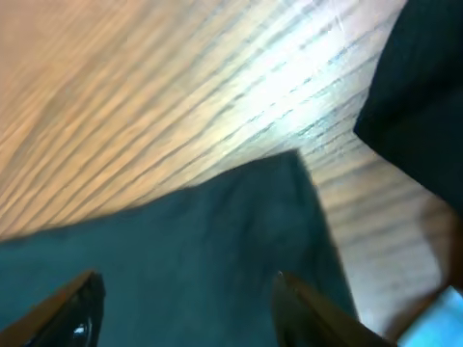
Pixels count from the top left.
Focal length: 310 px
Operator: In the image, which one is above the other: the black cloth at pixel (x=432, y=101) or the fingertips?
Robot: In the image, the black cloth at pixel (x=432, y=101) is above the fingertips.
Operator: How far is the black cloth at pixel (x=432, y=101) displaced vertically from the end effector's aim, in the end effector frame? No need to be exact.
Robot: Approximately 5cm up.
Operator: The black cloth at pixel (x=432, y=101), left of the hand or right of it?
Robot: The black cloth at pixel (x=432, y=101)? right.
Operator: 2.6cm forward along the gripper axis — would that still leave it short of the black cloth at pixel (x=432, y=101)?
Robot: yes
